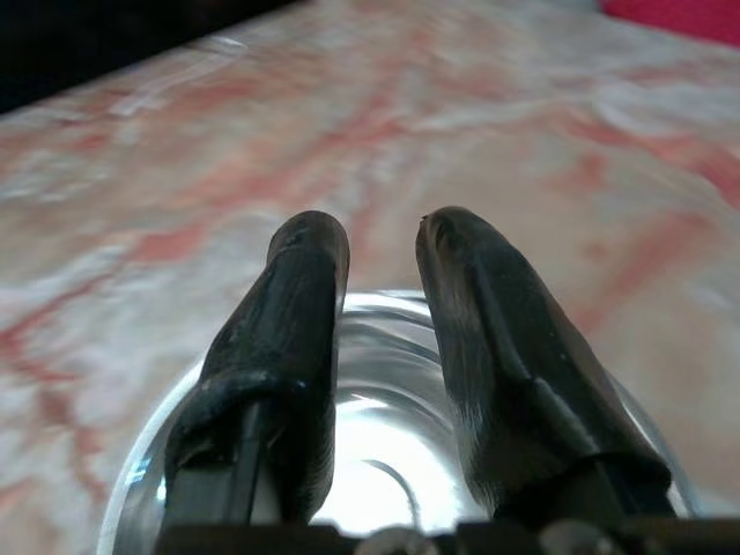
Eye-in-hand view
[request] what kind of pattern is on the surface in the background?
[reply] It has a marbled pattern with reddish veins over beige and white.
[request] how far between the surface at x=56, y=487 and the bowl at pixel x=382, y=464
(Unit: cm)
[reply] Roughly 15.4 centimetres
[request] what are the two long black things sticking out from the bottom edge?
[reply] They're the gripper's two fingers.
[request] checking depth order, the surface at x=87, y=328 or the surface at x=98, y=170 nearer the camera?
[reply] The surface at x=87, y=328
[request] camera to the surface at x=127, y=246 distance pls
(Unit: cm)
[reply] Roughly 33.3 centimetres
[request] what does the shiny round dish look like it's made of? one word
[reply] Metal
